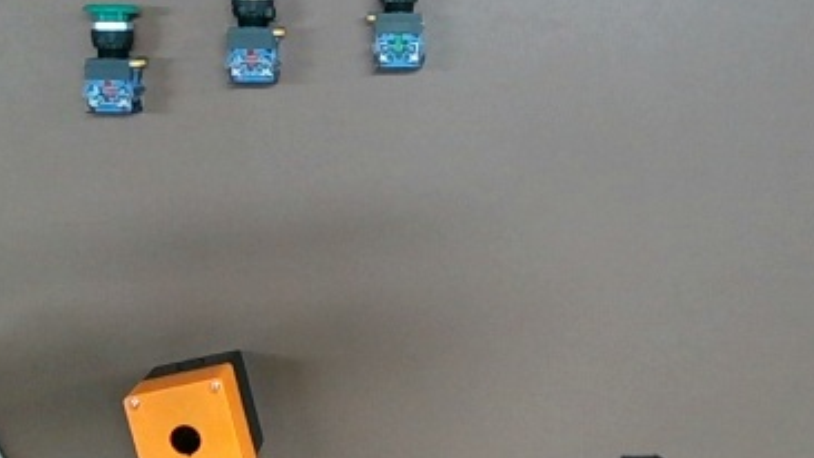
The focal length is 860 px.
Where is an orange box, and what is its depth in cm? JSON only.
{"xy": [192, 419], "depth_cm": 59.8}
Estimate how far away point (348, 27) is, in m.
0.63
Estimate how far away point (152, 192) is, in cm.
64.5
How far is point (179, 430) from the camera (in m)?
0.61
